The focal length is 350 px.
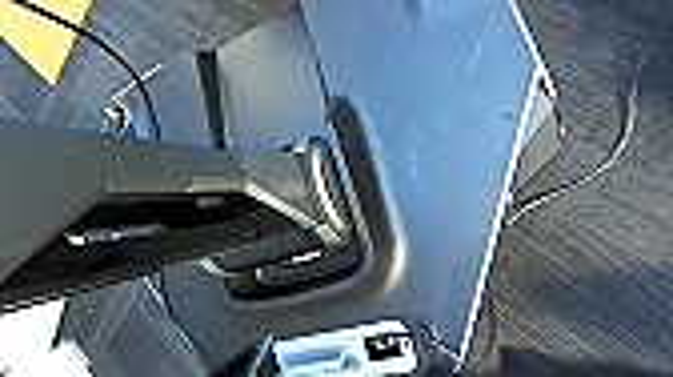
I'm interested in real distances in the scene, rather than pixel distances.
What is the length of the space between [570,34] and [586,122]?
153 millimetres

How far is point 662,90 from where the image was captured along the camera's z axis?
0.549 meters

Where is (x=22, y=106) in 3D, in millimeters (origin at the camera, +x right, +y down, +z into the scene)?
(-1017, -285, 1157)

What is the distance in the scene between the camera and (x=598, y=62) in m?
0.575

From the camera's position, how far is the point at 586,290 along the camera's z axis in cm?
58.1

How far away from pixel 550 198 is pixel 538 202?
0.065 ft

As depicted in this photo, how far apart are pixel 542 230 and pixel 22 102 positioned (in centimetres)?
154.1

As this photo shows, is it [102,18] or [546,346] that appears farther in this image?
[102,18]

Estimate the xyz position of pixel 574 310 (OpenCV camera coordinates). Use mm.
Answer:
(420, 202, 588)

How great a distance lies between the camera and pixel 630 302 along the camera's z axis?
0.561m

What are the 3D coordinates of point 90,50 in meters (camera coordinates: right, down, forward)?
(-0.717, -0.429, 1.052)

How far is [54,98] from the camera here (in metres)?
1.103

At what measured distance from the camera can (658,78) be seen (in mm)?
550

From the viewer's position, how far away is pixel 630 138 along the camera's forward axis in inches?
22.10

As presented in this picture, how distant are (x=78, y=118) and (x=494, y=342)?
4.114 ft

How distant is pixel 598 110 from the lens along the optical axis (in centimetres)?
57.5

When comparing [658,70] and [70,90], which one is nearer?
[658,70]

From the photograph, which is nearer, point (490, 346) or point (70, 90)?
point (490, 346)

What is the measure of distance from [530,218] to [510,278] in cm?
11.3

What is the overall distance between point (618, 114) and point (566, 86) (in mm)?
90

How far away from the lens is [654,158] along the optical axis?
0.552 metres
